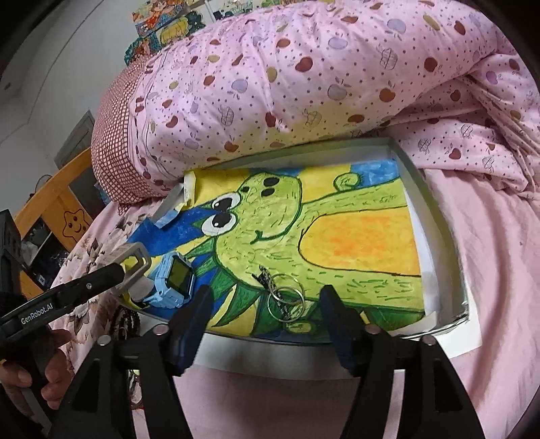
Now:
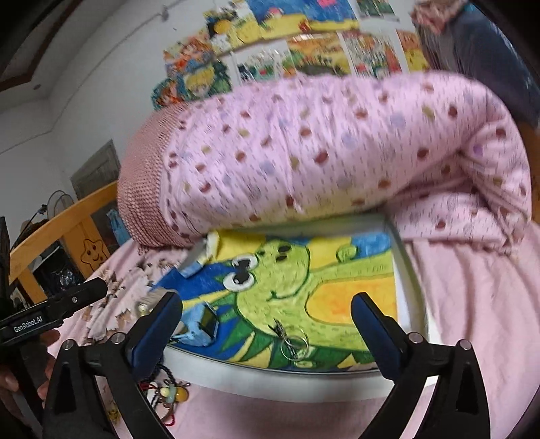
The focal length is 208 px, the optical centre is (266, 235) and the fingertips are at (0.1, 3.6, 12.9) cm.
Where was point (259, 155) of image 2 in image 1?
[229, 74]
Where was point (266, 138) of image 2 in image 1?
[238, 57]
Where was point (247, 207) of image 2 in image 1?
[220, 134]
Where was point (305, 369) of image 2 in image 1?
[298, 338]
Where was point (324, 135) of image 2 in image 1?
[306, 42]
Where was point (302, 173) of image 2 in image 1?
[282, 84]
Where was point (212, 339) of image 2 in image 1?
[185, 298]
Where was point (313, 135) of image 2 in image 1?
[292, 44]
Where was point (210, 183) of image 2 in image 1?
[176, 115]
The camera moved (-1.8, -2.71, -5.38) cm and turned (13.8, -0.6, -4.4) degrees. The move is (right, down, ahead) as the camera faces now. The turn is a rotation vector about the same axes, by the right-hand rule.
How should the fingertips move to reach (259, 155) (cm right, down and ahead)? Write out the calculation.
Match in image 1: (229, 74)
Lens distortion: too large to triangulate
Estimated depth ≈ 27.9 cm
Right of the camera ≈ -1.0 cm
Down from the camera ≈ -11.4 cm
Offset = (right, down, depth) - fingertips = (-1.0, -11.4, 27.9) - (0.1, 3.6, 12.9) = (-1.1, -15.0, 15.0) cm
Between the fingers? no
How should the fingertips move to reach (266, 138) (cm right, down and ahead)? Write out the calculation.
Match in image 1: (238, 57)
Lens distortion: too large to triangulate
Estimated depth ≈ 28.2 cm
Right of the camera ≈ 0.1 cm
Down from the camera ≈ -14.3 cm
Offset = (right, down, depth) - fingertips = (0.1, -14.3, 28.2) - (0.1, 3.6, 12.9) = (0.0, -17.9, 15.3) cm
Between the fingers? no
